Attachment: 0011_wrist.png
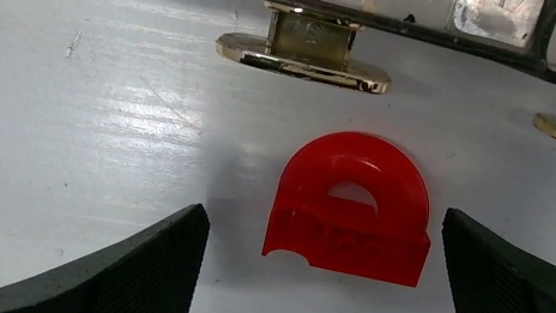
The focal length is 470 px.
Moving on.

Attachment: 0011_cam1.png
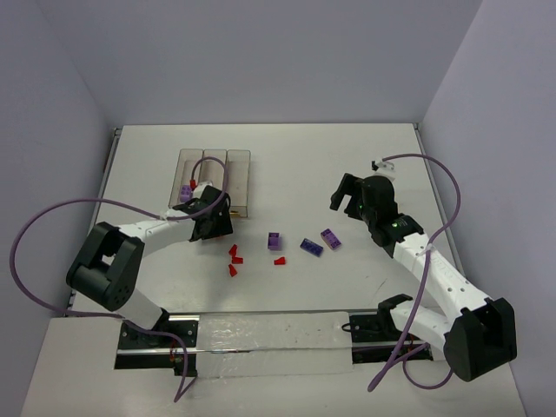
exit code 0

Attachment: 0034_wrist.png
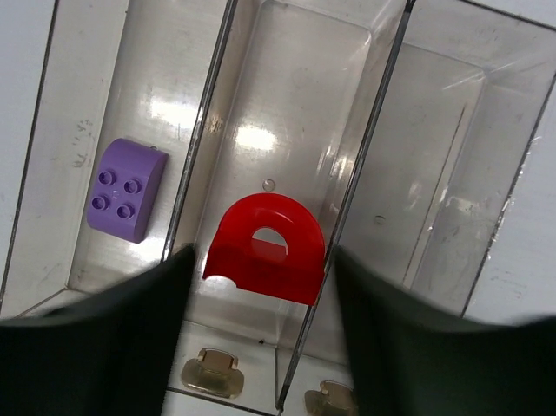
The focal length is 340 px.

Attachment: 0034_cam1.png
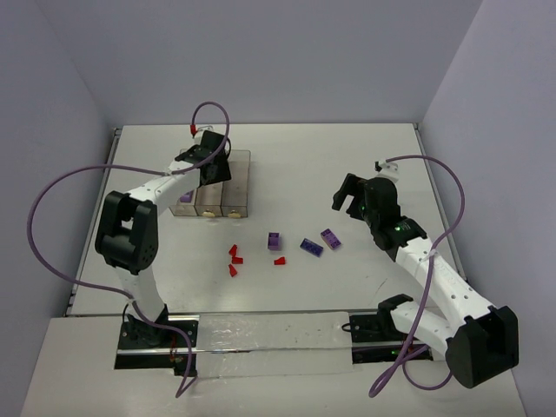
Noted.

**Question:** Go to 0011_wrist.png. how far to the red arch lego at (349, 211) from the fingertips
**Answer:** 0.9 centimeters

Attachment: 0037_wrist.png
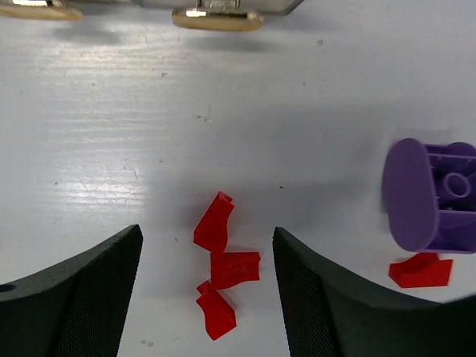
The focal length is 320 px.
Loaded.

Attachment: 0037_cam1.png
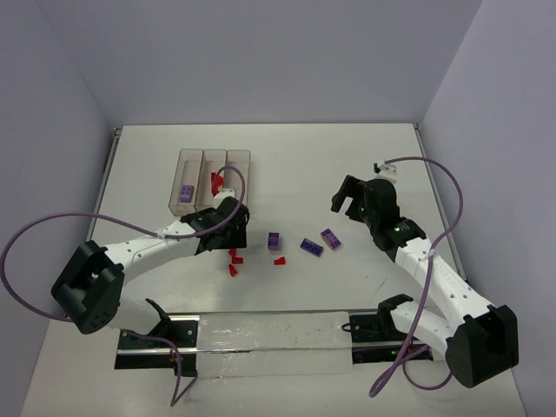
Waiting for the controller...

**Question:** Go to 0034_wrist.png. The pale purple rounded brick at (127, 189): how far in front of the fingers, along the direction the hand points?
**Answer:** 5.5 centimeters

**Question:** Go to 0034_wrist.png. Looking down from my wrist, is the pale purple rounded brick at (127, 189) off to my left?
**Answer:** yes

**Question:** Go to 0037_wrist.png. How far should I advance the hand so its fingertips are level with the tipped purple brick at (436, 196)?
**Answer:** 1.5 centimeters

